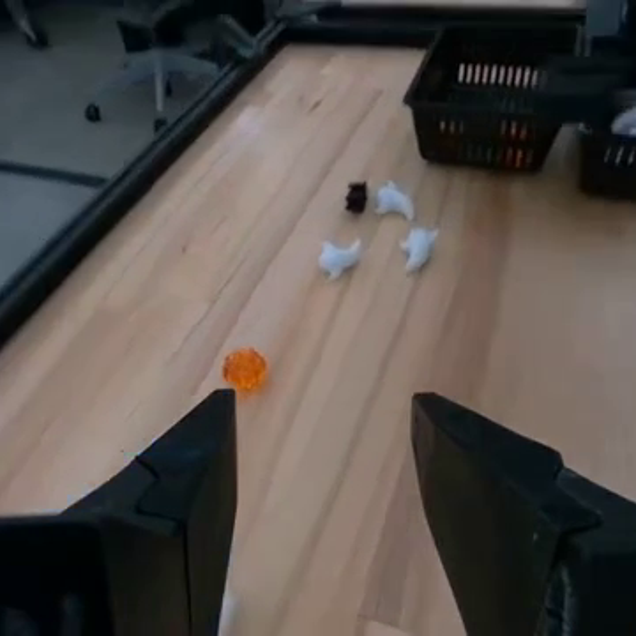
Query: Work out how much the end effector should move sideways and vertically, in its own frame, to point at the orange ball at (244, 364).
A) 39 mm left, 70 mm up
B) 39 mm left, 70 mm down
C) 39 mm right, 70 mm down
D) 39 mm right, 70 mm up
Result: B
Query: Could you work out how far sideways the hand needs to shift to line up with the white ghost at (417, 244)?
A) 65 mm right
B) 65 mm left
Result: A
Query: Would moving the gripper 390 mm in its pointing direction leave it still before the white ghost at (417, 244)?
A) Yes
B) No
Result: B
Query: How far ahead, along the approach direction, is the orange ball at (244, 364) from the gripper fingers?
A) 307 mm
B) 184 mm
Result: B
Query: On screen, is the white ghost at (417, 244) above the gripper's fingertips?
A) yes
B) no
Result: A
